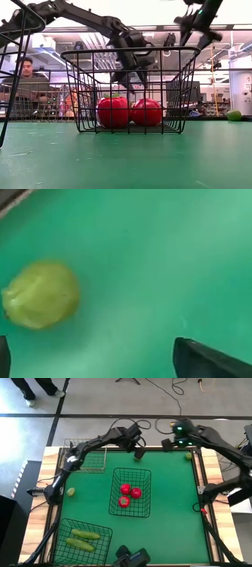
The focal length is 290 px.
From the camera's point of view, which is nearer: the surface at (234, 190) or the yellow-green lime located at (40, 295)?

The yellow-green lime located at (40, 295)

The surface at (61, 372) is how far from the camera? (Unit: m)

About 0.216 meters

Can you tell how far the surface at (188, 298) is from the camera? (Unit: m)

About 0.266 meters

